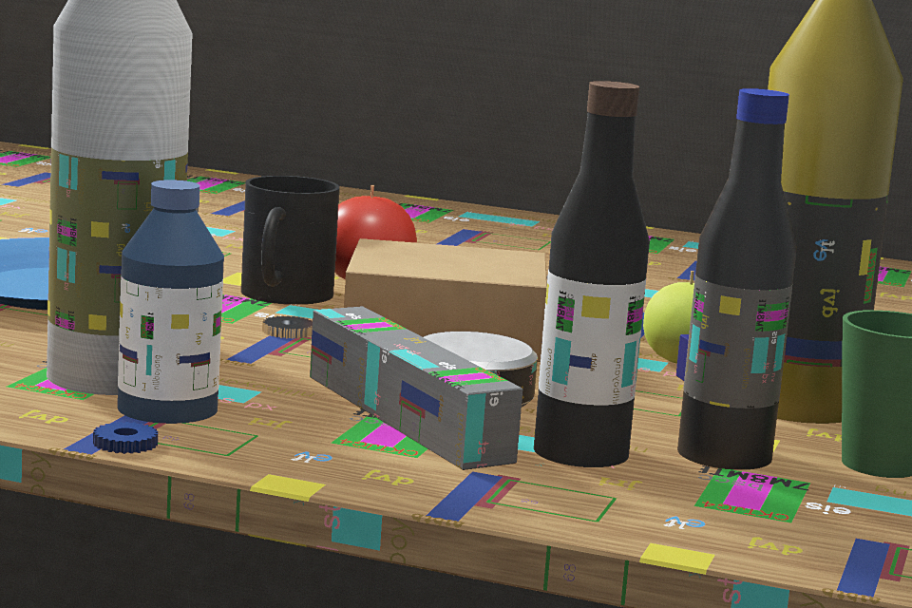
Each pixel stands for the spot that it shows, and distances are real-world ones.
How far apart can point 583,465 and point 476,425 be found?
75 millimetres

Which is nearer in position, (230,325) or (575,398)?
(575,398)

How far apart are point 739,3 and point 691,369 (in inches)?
29.45

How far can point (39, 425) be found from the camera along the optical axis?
1.173 m

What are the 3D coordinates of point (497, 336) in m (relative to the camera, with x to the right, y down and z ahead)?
(0.029, 0.023, 1.320)

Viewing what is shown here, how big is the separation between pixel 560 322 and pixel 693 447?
0.121 meters

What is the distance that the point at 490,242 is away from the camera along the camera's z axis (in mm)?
1793

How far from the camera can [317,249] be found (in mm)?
1507

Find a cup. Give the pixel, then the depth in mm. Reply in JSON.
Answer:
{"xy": [877, 392], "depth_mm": 1175}

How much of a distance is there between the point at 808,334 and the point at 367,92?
817 mm

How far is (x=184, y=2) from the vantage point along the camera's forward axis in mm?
2030

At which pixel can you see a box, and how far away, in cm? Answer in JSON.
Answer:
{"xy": [417, 387], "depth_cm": 118.6}

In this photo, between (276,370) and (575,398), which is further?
(276,370)

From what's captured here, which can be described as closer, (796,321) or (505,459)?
(505,459)

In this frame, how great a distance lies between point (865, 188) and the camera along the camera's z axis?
49.60 inches

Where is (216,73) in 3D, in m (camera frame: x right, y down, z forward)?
(-0.256, -0.246, 2.036)

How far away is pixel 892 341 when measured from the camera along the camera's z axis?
1.161 m

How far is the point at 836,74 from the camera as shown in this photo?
123.9 cm

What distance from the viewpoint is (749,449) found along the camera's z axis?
118.3 cm
